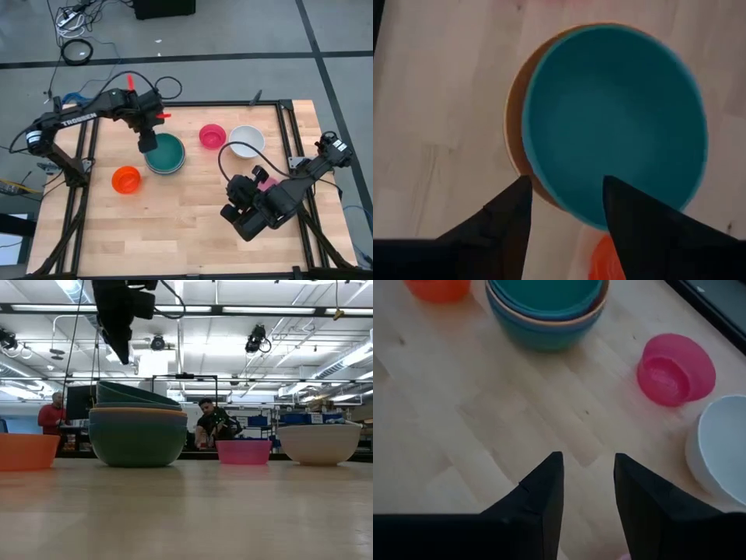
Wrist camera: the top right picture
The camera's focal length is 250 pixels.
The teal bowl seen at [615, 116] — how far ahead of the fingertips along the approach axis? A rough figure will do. 13 cm.
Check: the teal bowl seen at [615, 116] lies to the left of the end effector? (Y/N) N.
